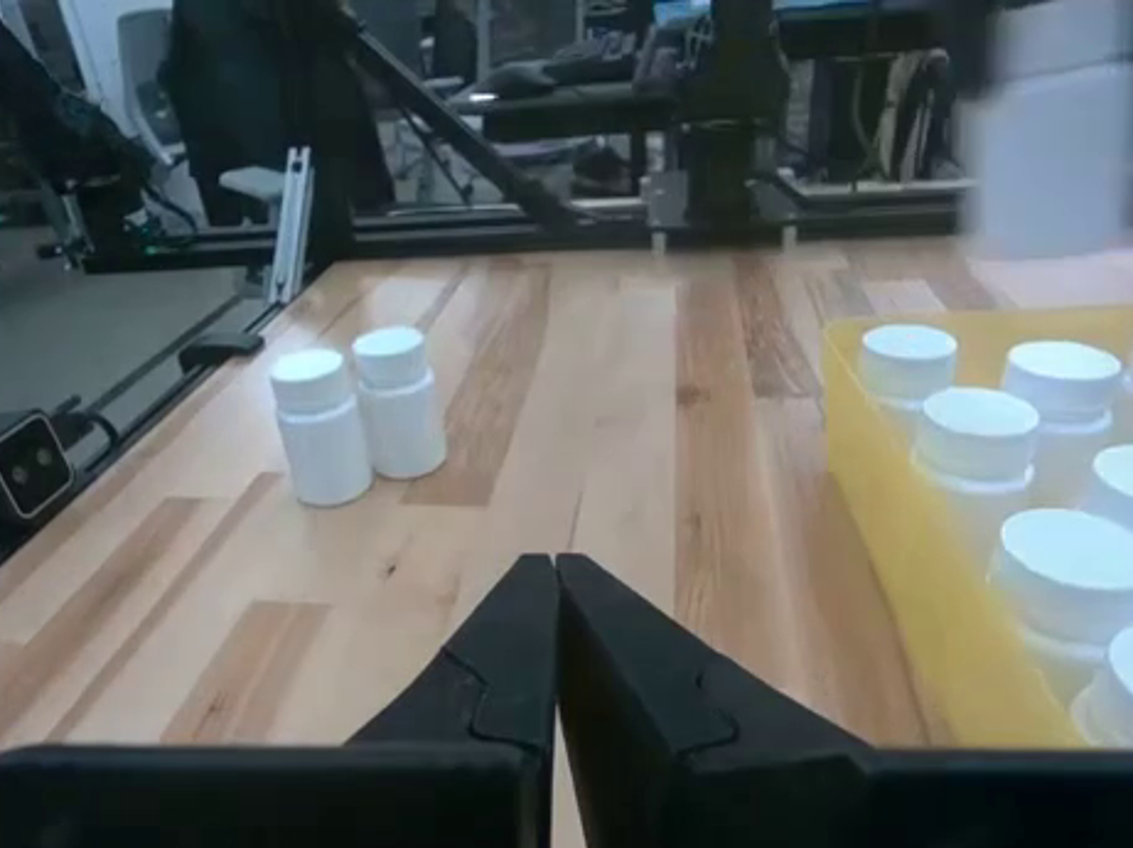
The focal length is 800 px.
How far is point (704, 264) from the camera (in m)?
0.654
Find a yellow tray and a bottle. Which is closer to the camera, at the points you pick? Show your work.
Yellow tray: at (991, 709), depth ≈ 21.1 cm
Bottle: at (330, 475), depth ≈ 39.2 cm
Compare the depths: 21.1 < 39.2
Closer to the camera: yellow tray
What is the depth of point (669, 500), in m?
0.374
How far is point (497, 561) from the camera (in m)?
0.348
